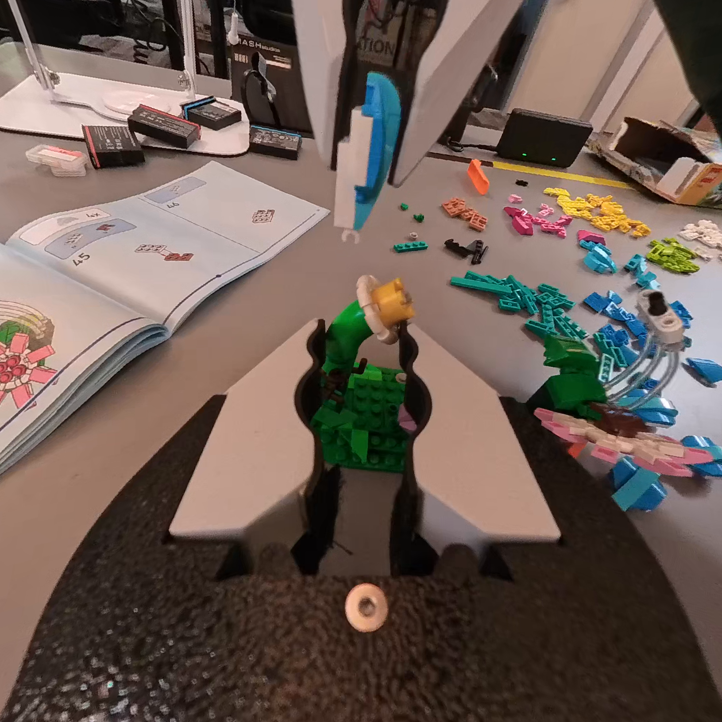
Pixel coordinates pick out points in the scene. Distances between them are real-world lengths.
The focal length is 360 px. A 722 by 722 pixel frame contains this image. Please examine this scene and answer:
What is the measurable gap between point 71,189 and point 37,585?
0.930 ft

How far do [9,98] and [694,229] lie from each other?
2.589 feet

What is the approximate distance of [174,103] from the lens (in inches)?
15.89

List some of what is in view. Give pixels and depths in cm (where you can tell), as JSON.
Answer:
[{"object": "open instruction booklet", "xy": [76, 303], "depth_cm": 18.2}, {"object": "grey table", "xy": [235, 325], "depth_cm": 21.9}, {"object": "torn box", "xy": [673, 165]}, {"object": "green leafy Lego build", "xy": [365, 413], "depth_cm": 17.4}]

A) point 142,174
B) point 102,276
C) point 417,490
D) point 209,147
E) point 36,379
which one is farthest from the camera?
point 209,147

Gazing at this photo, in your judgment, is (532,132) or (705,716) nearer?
(705,716)

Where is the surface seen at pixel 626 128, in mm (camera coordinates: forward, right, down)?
(594, 449, -392)

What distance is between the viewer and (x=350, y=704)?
0.136 ft

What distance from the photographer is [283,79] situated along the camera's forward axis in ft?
1.58

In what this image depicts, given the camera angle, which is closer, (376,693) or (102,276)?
(376,693)

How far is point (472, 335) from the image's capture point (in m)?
0.25

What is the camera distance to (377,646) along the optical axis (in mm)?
46

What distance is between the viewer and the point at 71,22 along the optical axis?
1555 mm

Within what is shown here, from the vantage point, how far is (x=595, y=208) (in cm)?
46.4

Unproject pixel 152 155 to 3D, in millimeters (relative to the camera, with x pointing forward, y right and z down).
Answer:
(335, -194, -193)

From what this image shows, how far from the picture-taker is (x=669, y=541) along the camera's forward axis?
179 mm

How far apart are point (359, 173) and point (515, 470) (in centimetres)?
8.4

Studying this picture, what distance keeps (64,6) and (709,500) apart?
2513 mm
